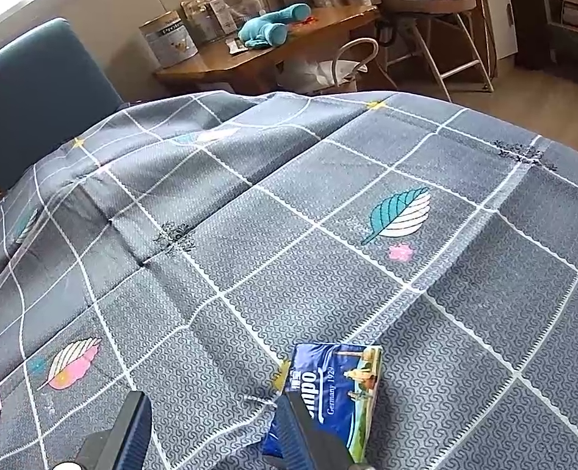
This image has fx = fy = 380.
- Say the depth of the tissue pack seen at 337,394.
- 185mm
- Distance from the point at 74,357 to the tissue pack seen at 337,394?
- 249mm
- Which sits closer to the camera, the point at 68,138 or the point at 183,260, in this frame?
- the point at 183,260
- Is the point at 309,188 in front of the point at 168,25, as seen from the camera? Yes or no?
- yes
